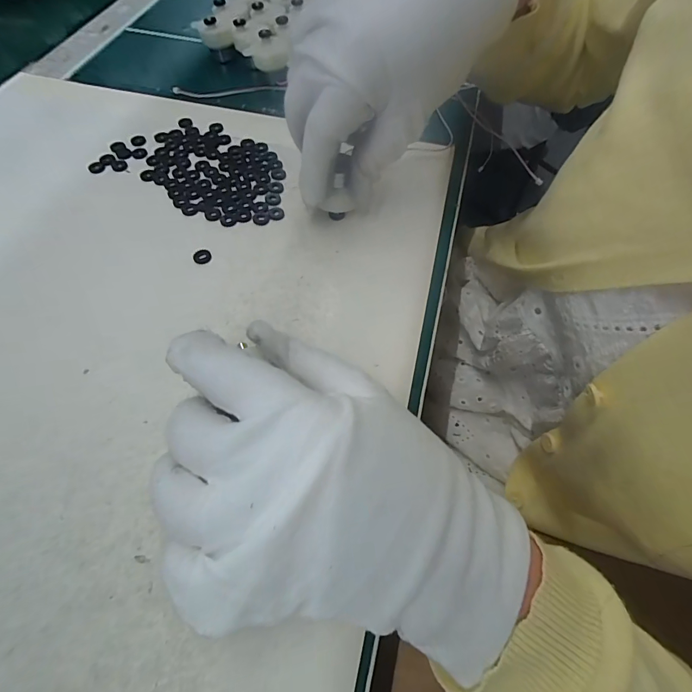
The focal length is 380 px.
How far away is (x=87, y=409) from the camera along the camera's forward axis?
0.188m

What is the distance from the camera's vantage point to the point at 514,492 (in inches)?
10.96

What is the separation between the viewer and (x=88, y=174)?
10.60 inches

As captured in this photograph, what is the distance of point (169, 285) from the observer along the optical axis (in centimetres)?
22.3

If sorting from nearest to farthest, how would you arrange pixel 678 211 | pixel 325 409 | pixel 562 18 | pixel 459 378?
pixel 325 409, pixel 678 211, pixel 562 18, pixel 459 378

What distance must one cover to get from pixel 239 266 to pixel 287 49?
21.1 centimetres

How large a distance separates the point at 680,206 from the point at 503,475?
21.0cm

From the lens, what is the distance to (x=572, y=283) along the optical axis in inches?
7.96

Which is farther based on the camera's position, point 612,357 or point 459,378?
point 459,378

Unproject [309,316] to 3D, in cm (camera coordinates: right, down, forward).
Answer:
(-2.1, -1.7, 21.6)

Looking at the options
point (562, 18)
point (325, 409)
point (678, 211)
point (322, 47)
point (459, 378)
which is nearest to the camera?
point (325, 409)

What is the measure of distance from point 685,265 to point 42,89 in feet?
1.509

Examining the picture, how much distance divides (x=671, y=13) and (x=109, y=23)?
45.3 centimetres

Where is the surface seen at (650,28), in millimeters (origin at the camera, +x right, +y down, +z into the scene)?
(147, -153, 182)

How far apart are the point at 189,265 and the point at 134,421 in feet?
0.323

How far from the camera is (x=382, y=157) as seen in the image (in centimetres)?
21.8

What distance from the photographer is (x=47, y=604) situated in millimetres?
150

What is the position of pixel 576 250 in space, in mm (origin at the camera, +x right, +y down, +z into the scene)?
(121, -50, 198)

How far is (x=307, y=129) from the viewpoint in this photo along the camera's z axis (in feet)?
0.669

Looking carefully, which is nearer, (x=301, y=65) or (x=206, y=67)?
(x=301, y=65)

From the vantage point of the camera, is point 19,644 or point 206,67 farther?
point 206,67

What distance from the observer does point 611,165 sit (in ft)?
0.592
